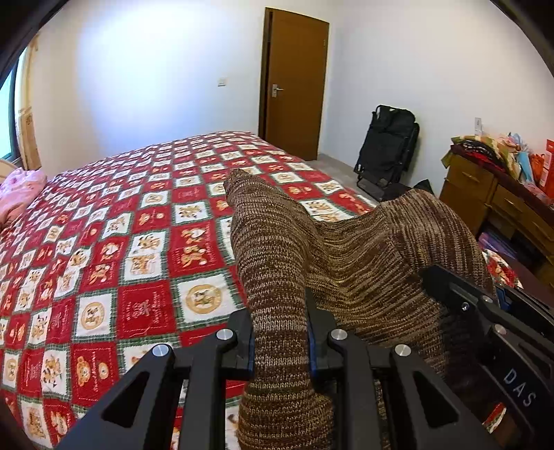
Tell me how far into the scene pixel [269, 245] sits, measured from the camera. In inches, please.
4.0 in from the camera.

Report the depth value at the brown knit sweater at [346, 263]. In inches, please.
5.8 in, roughly.

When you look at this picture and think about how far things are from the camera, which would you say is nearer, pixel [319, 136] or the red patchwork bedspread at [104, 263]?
That's the red patchwork bedspread at [104, 263].

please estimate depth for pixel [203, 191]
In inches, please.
About 21.1 in.

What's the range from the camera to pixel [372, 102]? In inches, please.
Pixel [372, 102] sits about 68.8 in away.

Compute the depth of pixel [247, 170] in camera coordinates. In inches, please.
It's 26.1 in away.

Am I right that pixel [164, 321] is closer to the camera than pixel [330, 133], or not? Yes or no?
Yes.

